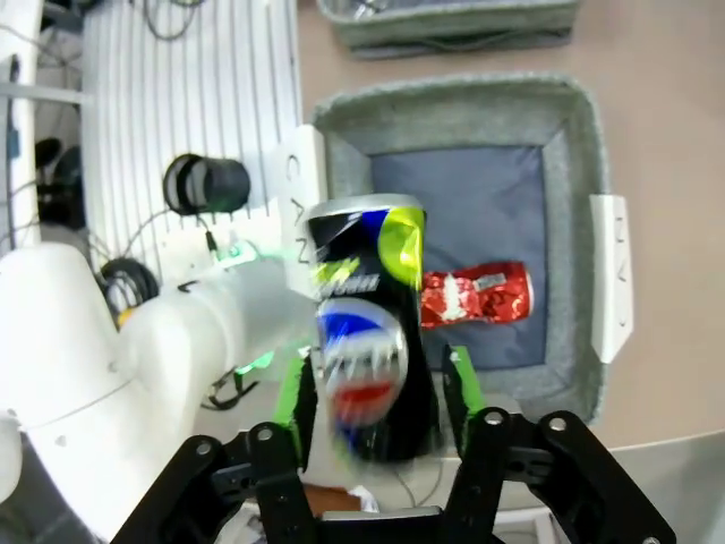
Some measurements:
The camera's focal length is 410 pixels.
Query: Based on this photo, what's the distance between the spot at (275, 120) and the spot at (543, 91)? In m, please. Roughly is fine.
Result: roughly 0.37m
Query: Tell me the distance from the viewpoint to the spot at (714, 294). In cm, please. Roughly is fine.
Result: roughly 33cm
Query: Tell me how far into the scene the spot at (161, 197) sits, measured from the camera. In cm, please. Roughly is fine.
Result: roughly 60cm
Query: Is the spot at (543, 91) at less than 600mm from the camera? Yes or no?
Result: yes
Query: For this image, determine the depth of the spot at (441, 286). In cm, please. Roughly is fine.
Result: roughly 35cm
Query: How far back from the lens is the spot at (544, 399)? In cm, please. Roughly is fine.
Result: roughly 36cm
